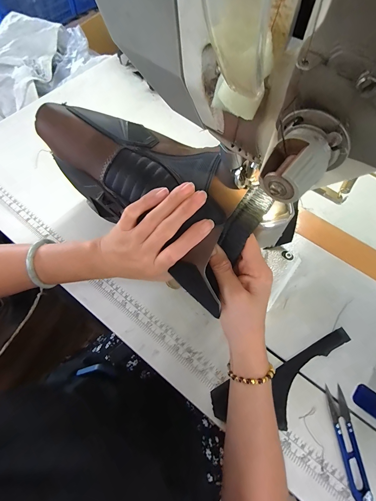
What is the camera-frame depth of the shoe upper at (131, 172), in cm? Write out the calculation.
Opposite edges: (52, 102), (235, 265)
Actual size across the view ≈ 24.8 cm
Size in pixels = √((235 - 52)² + (265 - 102)²) = 245 px
Focal length ≈ 260 px
Distance from the camera = focal length · actual size / size in pixels = 260 · 24.8 / 245 = 26.3 cm
